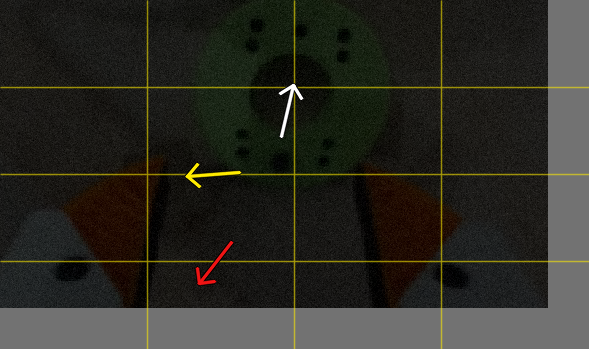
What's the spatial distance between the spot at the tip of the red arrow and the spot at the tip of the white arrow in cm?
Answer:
12.0
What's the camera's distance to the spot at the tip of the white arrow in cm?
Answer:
22.4
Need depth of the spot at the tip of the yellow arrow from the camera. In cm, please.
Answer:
23.4
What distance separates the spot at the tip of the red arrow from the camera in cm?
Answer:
24.9
